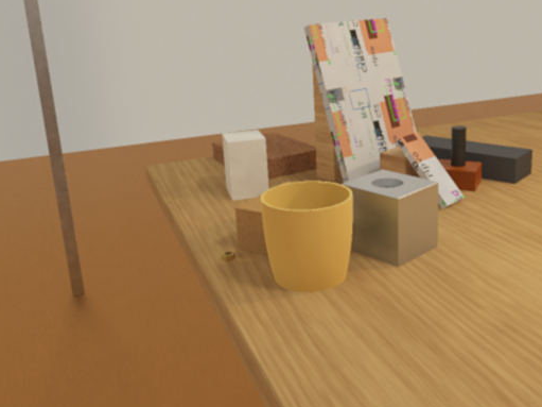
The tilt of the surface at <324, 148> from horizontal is 90°.
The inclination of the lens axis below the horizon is 19°.
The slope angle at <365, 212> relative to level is 90°.
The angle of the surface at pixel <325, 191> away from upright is 1°.
